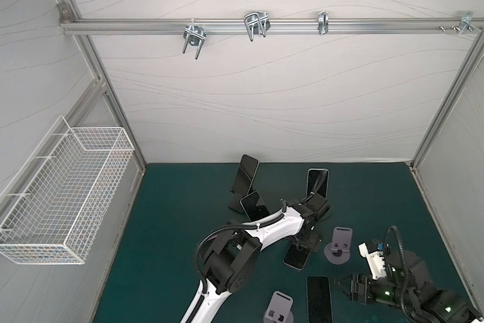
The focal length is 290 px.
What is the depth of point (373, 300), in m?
0.679
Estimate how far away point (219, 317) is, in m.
0.652
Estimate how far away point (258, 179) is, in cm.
102.7
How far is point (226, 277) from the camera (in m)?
0.577
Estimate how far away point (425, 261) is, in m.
0.572
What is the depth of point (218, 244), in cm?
59.9
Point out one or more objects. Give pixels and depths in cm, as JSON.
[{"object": "teal-edged phone", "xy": [317, 315], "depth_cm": 82.7}, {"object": "purple stand", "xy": [338, 251], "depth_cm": 91.8}, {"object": "purple stand front", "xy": [278, 318], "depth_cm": 78.3}, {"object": "phone on black back stand", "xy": [245, 170], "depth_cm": 138.7}]
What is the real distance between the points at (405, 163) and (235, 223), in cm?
97.5
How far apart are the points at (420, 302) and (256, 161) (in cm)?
65.5
